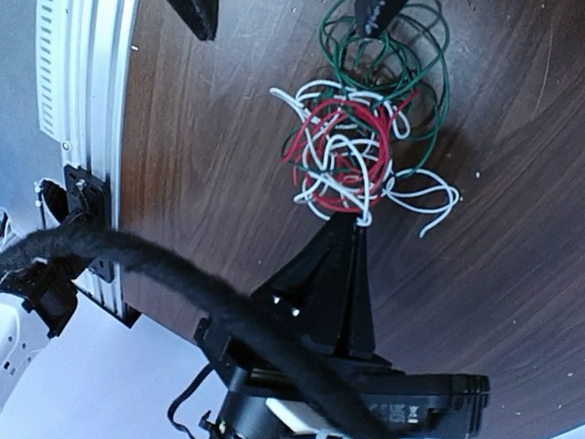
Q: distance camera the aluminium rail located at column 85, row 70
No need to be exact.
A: The depth is 27 centimeters.
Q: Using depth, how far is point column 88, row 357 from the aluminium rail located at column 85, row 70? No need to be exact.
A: It comes to 46 centimeters.
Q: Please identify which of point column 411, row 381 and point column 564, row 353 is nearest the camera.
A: The closer one is point column 411, row 381.
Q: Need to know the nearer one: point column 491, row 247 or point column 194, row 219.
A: Point column 491, row 247, by the look of it.
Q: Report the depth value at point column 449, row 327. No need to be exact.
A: It's 32 centimeters away.
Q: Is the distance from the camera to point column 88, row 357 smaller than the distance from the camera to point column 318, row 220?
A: No
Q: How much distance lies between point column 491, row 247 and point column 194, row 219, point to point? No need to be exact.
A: I'd say 27 centimeters.
